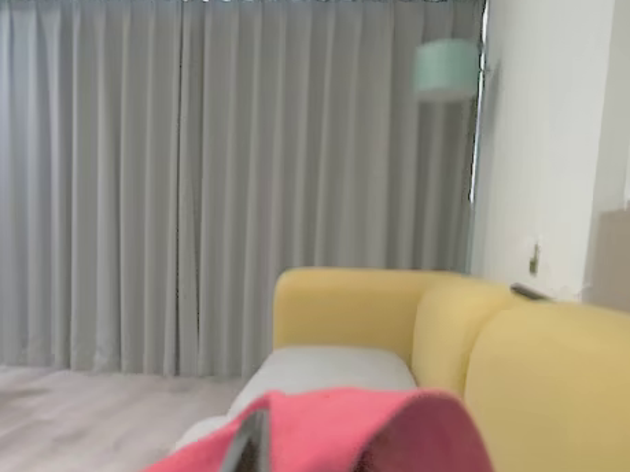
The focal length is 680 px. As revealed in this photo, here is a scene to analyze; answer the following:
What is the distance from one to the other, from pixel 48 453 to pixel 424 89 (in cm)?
220.8

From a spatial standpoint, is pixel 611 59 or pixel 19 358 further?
pixel 19 358

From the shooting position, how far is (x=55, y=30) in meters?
3.802

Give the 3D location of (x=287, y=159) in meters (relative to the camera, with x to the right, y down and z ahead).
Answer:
(-0.150, -0.389, 3.736)

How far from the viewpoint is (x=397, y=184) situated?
12.183ft

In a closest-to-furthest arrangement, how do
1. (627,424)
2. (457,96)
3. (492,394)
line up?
(627,424) → (492,394) → (457,96)

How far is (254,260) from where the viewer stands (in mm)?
3728

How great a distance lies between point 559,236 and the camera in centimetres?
205.0

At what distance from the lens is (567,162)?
6.631 ft

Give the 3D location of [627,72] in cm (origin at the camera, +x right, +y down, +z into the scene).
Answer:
(75.5, -38.7, 177.2)

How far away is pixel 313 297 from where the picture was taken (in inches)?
115.30

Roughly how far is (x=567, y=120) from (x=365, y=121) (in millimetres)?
1741

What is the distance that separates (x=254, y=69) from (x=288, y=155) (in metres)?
0.473

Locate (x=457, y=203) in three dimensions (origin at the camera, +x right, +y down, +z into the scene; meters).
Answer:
(0.745, -0.156, 3.696)

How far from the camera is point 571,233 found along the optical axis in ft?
6.287

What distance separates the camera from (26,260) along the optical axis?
12.346 ft

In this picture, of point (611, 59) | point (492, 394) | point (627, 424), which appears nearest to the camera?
point (627, 424)

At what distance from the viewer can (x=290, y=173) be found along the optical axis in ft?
12.252

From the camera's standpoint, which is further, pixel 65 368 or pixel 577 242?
pixel 65 368

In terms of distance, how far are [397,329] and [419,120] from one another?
4.415ft

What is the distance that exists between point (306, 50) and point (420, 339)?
6.196 ft

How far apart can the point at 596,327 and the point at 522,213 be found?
1.534 m
